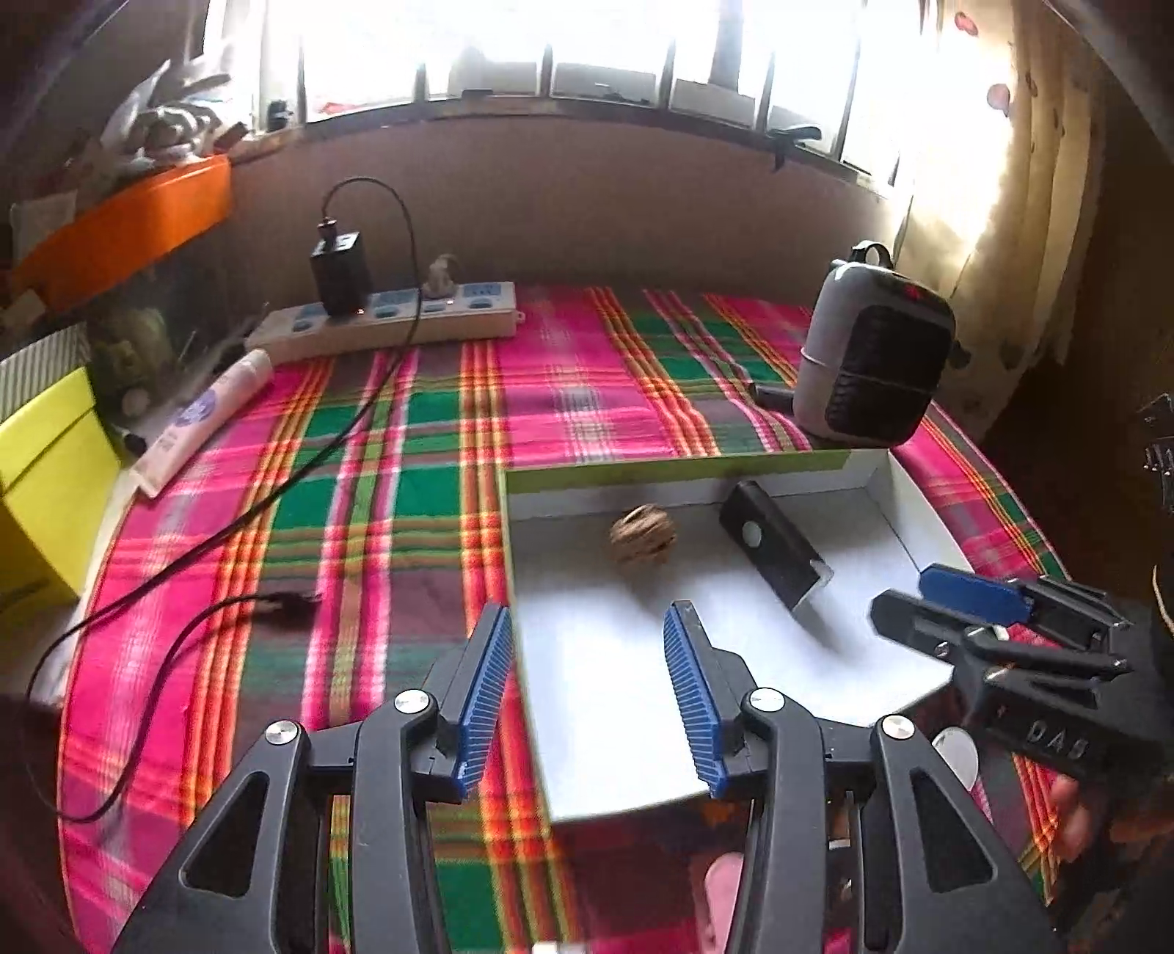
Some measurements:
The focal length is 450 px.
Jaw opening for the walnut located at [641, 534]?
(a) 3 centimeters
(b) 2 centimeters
a
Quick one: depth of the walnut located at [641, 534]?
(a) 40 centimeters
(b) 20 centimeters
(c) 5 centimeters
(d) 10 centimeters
b
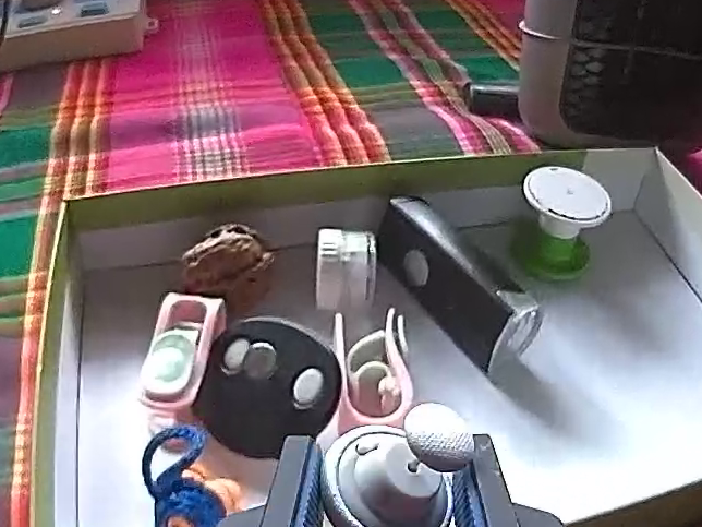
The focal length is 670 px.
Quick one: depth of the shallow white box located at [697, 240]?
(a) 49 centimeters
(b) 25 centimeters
b
